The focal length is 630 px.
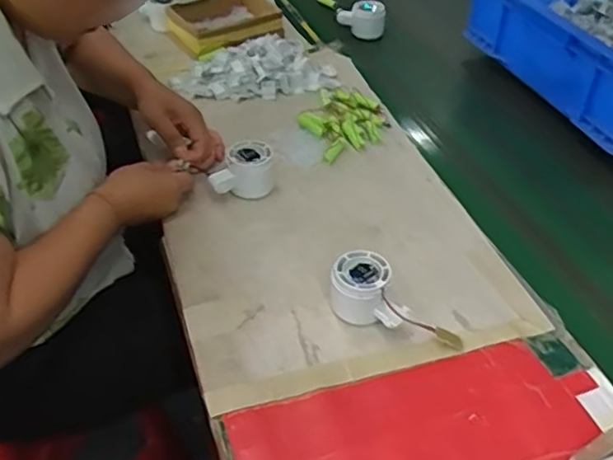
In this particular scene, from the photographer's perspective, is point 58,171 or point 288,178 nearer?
point 58,171

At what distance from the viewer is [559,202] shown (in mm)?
1106

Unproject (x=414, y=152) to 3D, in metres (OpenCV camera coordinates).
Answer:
(0.139, -0.101, 0.815)

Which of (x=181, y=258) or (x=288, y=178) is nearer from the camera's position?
(x=181, y=258)

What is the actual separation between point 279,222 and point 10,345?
31.5cm

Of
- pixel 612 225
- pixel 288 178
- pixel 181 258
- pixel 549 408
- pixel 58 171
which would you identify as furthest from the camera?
pixel 612 225

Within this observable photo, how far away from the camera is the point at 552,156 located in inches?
41.83

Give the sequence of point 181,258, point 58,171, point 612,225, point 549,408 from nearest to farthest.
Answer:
point 549,408 < point 58,171 < point 181,258 < point 612,225

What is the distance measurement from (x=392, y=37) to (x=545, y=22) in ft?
1.026

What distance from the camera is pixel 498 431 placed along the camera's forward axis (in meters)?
0.535

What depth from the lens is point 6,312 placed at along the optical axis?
55.4 cm

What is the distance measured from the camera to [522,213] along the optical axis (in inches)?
46.41

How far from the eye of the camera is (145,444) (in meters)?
1.049

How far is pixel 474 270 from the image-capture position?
713 mm

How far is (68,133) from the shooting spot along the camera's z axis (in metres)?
0.716

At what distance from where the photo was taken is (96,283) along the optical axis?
76.0cm

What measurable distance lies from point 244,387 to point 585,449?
0.950ft

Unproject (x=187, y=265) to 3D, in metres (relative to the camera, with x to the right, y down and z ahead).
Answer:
(-0.129, 0.038, 0.681)

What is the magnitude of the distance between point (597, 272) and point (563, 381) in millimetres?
538

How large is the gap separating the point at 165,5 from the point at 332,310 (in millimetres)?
690

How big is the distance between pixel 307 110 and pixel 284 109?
3.8 cm

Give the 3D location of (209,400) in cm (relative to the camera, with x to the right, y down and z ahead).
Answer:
(-8.4, 14.8, 54.8)

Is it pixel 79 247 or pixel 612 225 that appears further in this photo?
pixel 612 225
